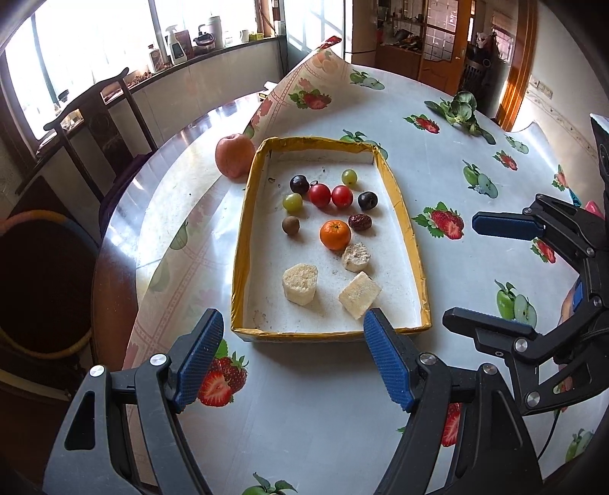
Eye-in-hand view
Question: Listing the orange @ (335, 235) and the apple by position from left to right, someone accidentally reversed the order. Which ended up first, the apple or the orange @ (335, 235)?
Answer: the orange

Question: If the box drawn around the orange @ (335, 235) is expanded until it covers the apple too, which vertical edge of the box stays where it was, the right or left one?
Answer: right

